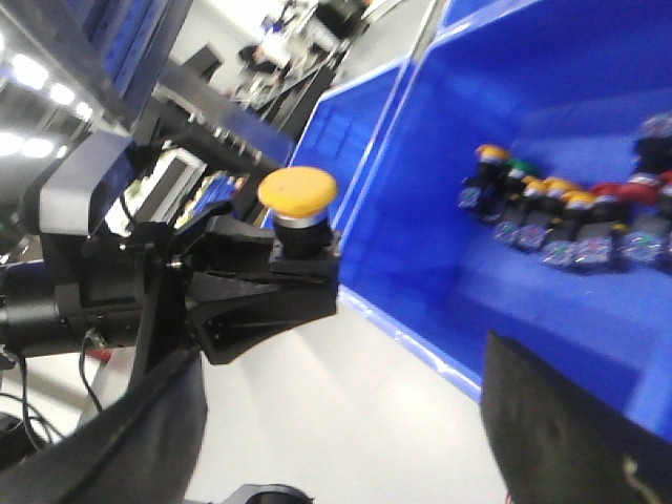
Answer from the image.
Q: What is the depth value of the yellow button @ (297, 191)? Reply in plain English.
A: From the viewpoint of this photo, the yellow button @ (297, 191) is 24.7 centimetres away.
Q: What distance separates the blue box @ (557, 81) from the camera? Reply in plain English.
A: Along the camera's viewing axis, the blue box @ (557, 81) is 55.4 centimetres out.
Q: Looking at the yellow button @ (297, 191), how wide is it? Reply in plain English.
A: The estimated width of the yellow button @ (297, 191) is 3.8 centimetres.
